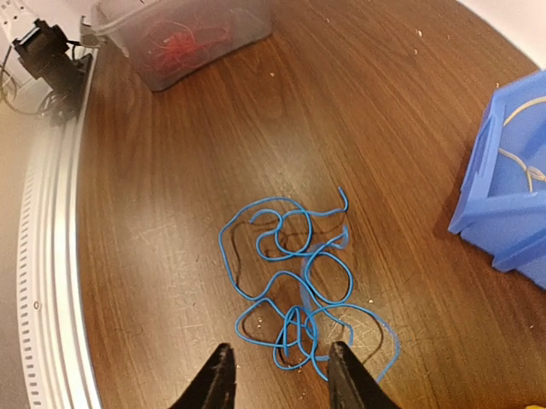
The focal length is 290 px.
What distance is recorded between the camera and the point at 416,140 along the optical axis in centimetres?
26.9

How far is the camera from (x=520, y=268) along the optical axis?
0.187 metres

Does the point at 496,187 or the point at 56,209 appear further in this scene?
the point at 56,209

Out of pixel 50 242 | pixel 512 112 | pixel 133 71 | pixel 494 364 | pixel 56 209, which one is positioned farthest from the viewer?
pixel 133 71

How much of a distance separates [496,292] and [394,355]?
108 millimetres

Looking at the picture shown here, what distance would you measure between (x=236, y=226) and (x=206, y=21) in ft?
0.838

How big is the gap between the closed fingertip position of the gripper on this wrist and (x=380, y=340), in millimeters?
143

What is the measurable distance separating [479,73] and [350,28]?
0.198 m

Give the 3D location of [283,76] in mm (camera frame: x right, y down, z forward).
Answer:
(8, -156, 334)

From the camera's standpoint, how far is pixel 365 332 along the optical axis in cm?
20.4

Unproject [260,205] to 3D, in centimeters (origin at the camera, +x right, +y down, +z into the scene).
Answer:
(-1.5, 0.3, 26.4)

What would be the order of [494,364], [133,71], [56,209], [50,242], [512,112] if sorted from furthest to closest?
[133,71] → [56,209] → [50,242] → [512,112] → [494,364]

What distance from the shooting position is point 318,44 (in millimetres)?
354

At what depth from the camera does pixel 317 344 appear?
20.6 centimetres

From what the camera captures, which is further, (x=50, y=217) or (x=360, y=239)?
(x=50, y=217)

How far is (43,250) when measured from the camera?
0.919 ft

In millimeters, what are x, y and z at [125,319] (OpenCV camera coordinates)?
(-144, 111, 234)

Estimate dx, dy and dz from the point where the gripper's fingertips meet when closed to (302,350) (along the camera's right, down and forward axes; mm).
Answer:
(18, 61, 113)

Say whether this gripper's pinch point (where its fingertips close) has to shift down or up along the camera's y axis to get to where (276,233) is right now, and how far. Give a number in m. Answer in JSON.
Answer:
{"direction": "up", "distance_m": 0.028}

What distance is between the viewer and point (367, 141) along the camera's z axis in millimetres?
277

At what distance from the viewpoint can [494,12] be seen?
13.81 inches

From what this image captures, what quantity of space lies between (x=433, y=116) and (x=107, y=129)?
0.418m

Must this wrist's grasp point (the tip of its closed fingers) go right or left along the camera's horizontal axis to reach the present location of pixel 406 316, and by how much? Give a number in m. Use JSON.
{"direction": "right", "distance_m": 0.101}

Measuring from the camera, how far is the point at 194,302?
9.20 inches

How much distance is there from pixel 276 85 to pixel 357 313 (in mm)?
263

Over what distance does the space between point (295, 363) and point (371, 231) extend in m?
0.126
